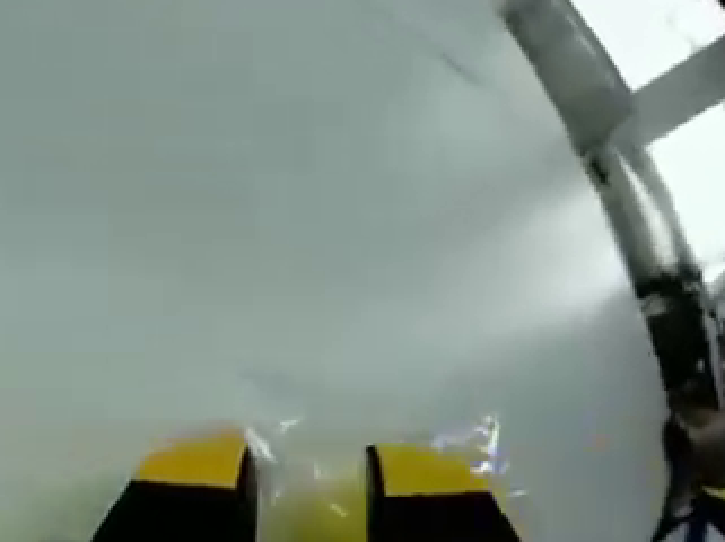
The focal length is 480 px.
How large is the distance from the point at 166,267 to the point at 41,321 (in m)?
0.046

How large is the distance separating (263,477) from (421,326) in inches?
4.64

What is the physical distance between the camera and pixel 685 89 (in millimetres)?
3640

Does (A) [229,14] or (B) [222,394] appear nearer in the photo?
(B) [222,394]

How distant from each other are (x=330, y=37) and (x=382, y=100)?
0.181 feet

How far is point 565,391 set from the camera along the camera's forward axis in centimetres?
34.9

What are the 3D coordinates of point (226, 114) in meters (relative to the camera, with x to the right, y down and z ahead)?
(-0.058, -0.067, 0.191)

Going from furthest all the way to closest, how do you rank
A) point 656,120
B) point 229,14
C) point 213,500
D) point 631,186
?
1. point 656,120
2. point 631,186
3. point 229,14
4. point 213,500

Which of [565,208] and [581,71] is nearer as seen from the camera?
[565,208]

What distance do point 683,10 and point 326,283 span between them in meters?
5.382

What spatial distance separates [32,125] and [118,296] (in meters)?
0.064

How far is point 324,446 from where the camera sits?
0.538ft

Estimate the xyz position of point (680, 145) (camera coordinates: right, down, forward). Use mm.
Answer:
(3068, -1076, 3708)

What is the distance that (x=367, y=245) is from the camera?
0.228 metres

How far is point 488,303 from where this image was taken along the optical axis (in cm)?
30.1

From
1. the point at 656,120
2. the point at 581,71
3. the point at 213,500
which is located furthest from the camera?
the point at 656,120

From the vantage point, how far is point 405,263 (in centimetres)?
24.6

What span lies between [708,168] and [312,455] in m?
4.798

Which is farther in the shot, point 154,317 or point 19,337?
point 154,317

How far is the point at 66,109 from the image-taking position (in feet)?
0.435

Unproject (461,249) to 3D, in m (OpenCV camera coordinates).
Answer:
(0.063, -0.013, 0.301)

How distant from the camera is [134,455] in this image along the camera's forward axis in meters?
0.114

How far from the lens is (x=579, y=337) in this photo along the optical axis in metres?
0.419
